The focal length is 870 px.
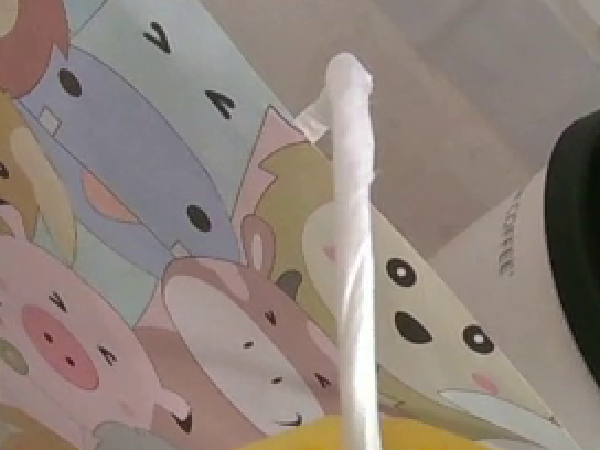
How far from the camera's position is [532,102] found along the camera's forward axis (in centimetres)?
23.2

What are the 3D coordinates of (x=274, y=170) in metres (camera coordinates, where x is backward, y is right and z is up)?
(-0.150, -0.004, 0.009)

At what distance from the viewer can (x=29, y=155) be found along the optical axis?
0.189 m

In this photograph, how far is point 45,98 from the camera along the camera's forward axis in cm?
17.5

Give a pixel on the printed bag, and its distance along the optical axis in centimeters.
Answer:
(102,175), 17.8 centimeters

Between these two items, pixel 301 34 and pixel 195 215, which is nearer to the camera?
pixel 195 215

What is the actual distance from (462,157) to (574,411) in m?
0.108

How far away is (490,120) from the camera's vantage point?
0.242m

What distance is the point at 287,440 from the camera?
0.085m

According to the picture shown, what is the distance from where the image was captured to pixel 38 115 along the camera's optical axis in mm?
179

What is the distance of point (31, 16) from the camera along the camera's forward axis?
0.539ft

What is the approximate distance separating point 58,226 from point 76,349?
0.039 m

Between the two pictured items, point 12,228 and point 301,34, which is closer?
point 12,228

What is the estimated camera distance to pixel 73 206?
0.190 metres

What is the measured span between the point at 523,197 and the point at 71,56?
96 millimetres

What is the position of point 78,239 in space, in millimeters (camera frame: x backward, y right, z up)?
(-196, -49, -3)

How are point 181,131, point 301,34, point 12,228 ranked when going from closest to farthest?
point 181,131 < point 12,228 < point 301,34

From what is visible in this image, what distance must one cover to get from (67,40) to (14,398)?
0.434 ft
